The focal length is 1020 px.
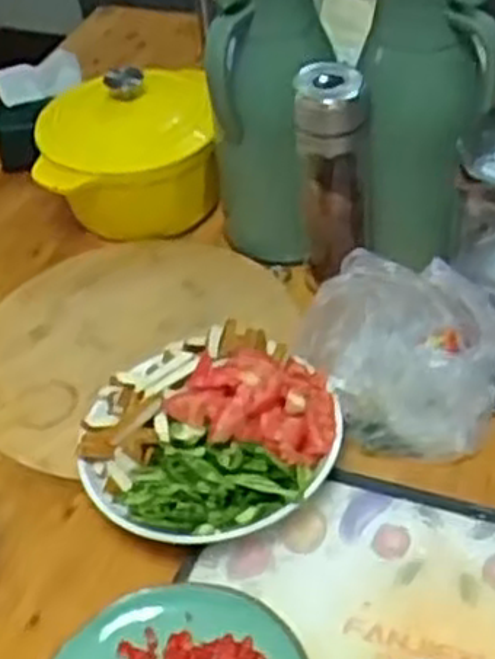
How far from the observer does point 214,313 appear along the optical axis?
3.392 ft

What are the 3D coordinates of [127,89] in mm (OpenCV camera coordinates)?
(-127, -255, 1081)

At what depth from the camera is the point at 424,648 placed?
74.0 cm

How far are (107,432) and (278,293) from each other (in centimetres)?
27.8

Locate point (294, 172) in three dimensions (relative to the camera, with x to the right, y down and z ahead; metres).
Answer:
(0.048, -0.159, 1.023)

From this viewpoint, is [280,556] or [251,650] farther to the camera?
[280,556]

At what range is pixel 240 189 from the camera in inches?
40.59

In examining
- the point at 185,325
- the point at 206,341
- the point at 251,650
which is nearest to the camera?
the point at 251,650

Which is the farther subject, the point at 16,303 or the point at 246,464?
the point at 16,303

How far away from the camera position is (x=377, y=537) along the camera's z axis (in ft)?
2.642

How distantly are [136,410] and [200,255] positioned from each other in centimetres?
26.2

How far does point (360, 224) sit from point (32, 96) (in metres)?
0.455

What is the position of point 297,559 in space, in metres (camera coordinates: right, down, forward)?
(0.040, 0.182, 0.811)

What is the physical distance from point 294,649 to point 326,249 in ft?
1.365

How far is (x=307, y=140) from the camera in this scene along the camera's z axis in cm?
91.7

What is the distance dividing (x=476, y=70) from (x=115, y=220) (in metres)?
0.424

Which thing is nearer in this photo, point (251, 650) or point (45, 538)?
point (251, 650)

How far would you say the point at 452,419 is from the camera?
2.822 feet

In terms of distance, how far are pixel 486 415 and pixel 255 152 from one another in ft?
1.141

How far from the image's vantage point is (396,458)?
0.879m

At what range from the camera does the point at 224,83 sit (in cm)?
95.7

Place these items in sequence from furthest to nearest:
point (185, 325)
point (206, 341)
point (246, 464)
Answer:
point (185, 325), point (206, 341), point (246, 464)

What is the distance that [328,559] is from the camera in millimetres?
809
